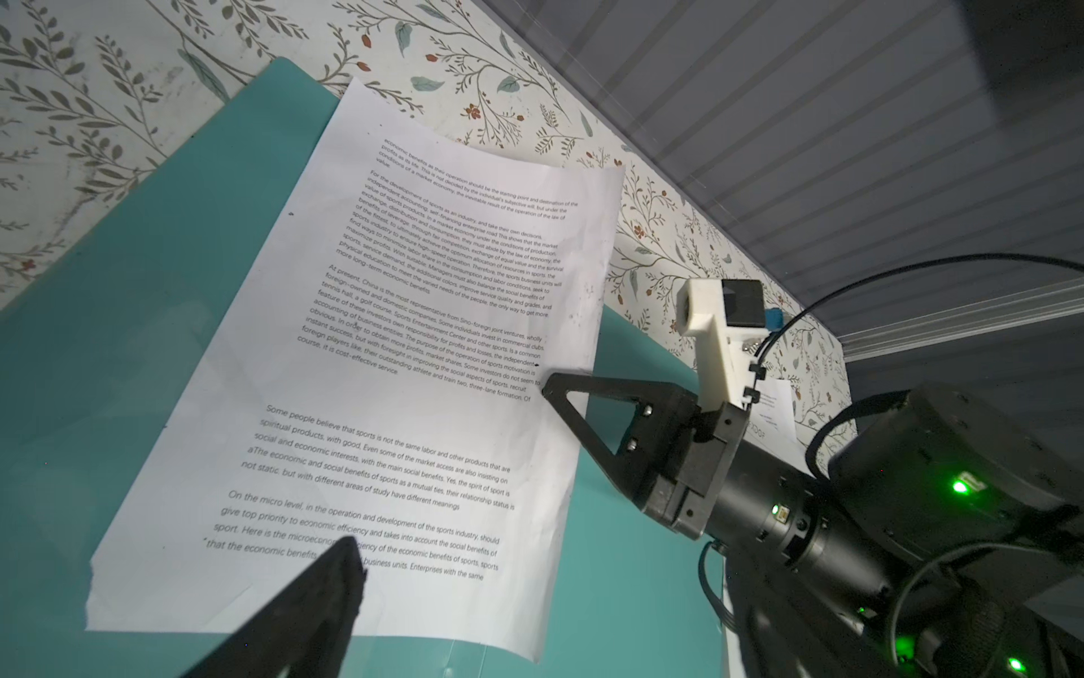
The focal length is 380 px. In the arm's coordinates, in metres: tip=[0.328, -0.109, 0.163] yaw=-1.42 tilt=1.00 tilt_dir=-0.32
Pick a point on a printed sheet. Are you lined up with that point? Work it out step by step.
Printed sheet: at (411, 382)
Spot straight below the gripper: (381, 529)
Gap right in the image ≈ 0.006 m
Gap up in the image ≈ 0.077 m
Image right, in the arm's axes = (cos(yaw), sin(yaw)) = (cos(-1.42), sin(-1.42)) = (0.150, -0.989)
Image up, in the arm's axes = (-sin(yaw), cos(yaw)) = (0.989, 0.150)
Move = gap right × image right + gap up × image up = 0.006 × (0.150, -0.989) + 0.077 × (0.989, 0.150) = (0.077, 0.006) m
Target = tip + move = (0.328, -0.109) + (0.077, 0.006) = (0.405, -0.103) m
Length of the move = √(0.077² + 0.006²) = 0.077 m
Lined up (within 0.02 m)? 0.077 ≥ 0.02, so no
